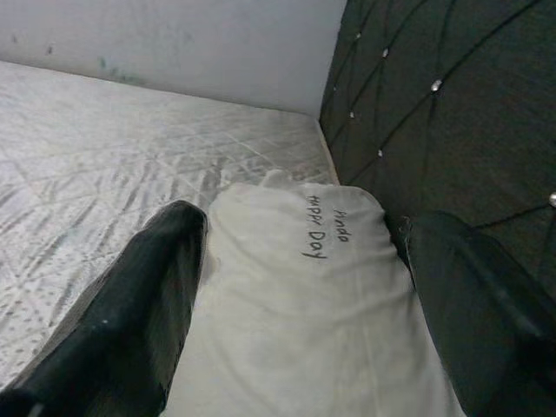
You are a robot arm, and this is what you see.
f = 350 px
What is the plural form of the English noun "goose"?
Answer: The plural form of "goose" is "geese".
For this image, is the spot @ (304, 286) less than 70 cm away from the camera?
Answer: Yes
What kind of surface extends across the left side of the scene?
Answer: A pale, quilted mattress-like surface
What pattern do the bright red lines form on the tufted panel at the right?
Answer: The lines on the panel are not bright red; they are dark and form a diagonal, diamond-like pattern.
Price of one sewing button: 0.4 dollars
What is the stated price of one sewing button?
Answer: The stated price of one sewing button is 0.4 dollars.
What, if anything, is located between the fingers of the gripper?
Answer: A pale, fabric-like item with handwriting on it is between the gripper's fingers.
